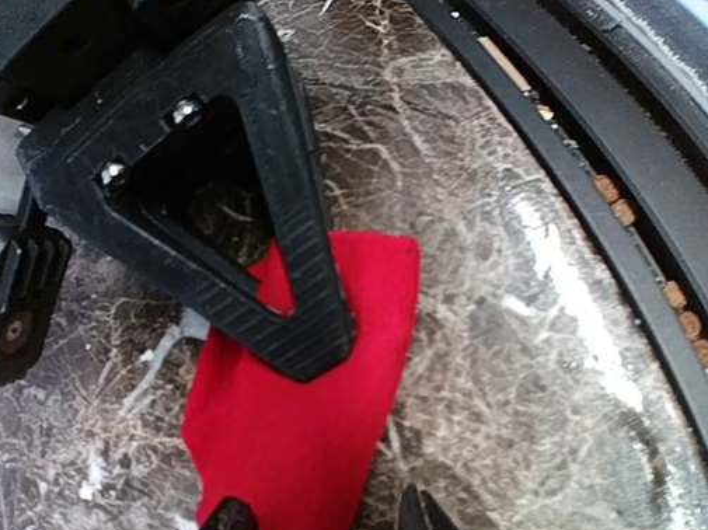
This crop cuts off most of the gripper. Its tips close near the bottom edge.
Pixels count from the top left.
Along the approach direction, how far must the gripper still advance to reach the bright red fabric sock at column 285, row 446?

0.017 m.

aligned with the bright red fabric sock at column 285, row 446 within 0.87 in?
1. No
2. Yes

2. Yes

